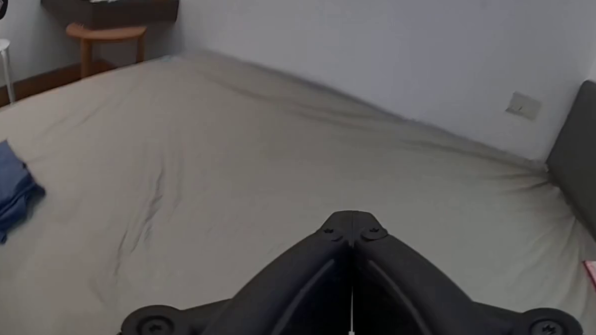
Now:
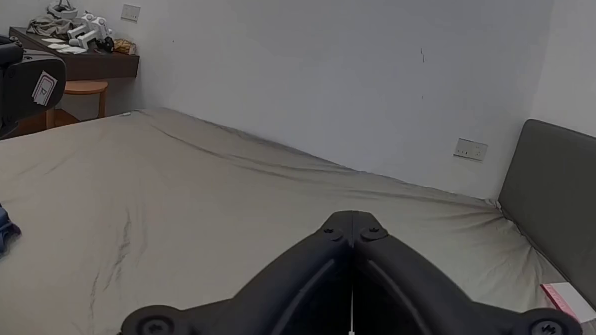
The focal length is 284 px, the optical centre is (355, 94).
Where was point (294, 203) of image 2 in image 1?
[340, 150]
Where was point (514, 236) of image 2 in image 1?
[560, 203]
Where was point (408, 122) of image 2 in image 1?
[463, 71]
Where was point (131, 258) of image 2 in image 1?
[164, 213]
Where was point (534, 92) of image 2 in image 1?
[593, 53]
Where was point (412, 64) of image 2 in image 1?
[470, 9]
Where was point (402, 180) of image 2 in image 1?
[451, 132]
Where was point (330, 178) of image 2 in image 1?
[378, 125]
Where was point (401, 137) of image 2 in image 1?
[454, 87]
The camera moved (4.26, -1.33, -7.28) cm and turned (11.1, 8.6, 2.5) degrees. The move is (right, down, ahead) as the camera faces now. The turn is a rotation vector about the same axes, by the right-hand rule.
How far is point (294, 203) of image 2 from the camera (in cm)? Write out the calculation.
Same point in image 1: (340, 150)
Lens distortion: too large to triangulate
Depth by eye ≈ 92.9 cm
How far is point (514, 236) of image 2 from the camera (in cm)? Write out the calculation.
Same point in image 1: (560, 203)
Lens distortion: too large to triangulate
Depth by eye ≈ 101.7 cm
